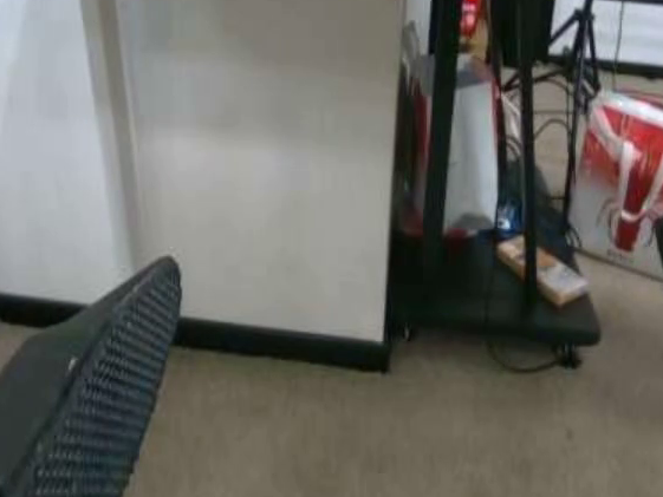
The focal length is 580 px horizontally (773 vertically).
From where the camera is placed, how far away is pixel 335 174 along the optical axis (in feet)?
3.155

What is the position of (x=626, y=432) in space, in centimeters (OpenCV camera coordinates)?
(51.7, 24.3, 98.5)

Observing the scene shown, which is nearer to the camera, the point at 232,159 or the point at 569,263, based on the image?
the point at 232,159

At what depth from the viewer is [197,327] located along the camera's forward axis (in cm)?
110.0

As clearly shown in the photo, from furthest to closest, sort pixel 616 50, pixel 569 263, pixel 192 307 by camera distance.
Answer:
pixel 616 50, pixel 569 263, pixel 192 307

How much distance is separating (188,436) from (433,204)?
1.733 ft

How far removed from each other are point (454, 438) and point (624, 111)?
0.765 m

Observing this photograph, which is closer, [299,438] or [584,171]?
[299,438]

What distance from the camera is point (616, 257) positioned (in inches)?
54.25

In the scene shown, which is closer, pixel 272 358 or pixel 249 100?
pixel 249 100

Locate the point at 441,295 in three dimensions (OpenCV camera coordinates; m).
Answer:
(0.218, 0.071, 1.131)

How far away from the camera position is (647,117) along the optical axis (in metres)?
1.286

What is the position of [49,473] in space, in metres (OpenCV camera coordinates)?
(-0.035, 0.021, 0.076)

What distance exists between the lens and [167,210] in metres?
1.027

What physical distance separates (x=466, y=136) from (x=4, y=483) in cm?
113.0

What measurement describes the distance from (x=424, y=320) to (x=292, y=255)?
0.897 ft

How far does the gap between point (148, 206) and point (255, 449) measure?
368 millimetres

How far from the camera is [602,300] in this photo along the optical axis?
1280 mm

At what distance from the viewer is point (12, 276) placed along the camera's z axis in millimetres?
1126

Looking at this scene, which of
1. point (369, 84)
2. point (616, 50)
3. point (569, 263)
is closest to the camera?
point (369, 84)

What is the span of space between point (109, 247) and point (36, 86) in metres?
0.241

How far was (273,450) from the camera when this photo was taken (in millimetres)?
947

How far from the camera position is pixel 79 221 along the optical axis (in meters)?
1.062
